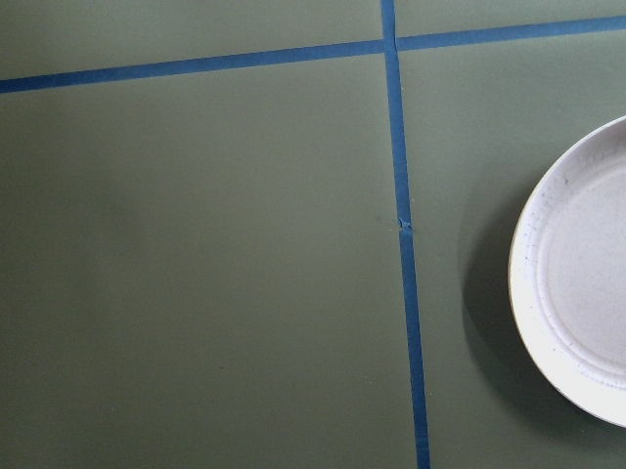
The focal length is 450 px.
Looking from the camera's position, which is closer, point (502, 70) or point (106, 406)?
point (502, 70)

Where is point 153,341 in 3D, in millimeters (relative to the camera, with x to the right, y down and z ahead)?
(-124, 81, 351)

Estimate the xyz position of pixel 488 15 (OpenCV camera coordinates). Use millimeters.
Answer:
(128, -162, 331)

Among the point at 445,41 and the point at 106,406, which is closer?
the point at 445,41

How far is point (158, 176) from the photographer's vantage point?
0.345 m

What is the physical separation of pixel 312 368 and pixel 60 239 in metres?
0.218

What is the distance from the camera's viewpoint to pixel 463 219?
340 millimetres

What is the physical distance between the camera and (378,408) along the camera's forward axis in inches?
13.67

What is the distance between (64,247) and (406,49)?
29.9cm

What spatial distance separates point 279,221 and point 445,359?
0.536 ft

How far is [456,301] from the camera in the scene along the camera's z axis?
1.124 feet

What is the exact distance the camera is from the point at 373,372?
0.346 meters

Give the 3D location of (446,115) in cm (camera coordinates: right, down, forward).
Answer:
(9.8, -9.0, 33.6)

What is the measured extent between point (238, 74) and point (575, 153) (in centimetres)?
24.8

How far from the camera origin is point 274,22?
1.104ft

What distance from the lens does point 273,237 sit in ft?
1.130

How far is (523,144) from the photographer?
33.6 cm

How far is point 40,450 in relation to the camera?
359mm

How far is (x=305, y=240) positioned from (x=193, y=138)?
0.115m

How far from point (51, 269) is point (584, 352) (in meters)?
0.408
